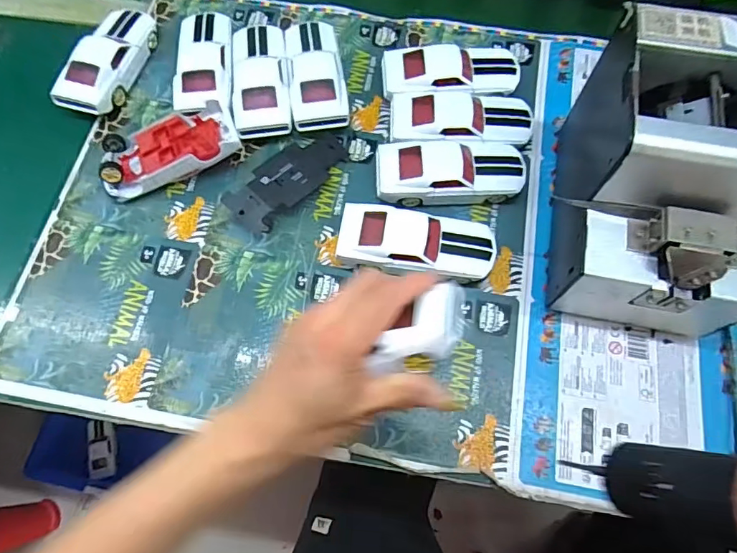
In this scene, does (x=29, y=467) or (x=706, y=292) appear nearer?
(x=706, y=292)

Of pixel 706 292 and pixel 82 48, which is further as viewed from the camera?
pixel 82 48

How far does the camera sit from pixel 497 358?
0.380 m

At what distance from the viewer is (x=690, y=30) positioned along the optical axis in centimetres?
31.3

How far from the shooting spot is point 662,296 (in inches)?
12.77

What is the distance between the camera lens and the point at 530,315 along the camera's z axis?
39.2 centimetres

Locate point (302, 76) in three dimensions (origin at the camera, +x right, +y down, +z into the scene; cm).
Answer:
(-6.1, -18.6, 44.4)

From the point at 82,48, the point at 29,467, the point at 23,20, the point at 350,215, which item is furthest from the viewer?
the point at 29,467

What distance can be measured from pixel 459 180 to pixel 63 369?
0.363 meters

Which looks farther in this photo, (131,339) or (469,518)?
(469,518)

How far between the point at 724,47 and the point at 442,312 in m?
0.248

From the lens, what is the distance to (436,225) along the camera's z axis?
39.7 centimetres

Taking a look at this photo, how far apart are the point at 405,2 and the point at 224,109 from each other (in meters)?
0.306

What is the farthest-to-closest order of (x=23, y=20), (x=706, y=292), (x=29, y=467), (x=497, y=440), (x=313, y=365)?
(x=29, y=467)
(x=23, y=20)
(x=497, y=440)
(x=706, y=292)
(x=313, y=365)

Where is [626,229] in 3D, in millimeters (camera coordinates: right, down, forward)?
(181, -33, 332)

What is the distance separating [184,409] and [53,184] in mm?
258

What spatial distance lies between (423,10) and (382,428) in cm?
51.6

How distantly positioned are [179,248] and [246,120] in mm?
133

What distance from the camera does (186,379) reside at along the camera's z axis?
14.84 inches

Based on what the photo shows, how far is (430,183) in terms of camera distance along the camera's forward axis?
407 millimetres

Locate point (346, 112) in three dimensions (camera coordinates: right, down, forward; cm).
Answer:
(-2.0, -15.2, 44.1)

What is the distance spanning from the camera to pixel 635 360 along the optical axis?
0.376 m

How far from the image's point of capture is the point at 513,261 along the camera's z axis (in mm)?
412
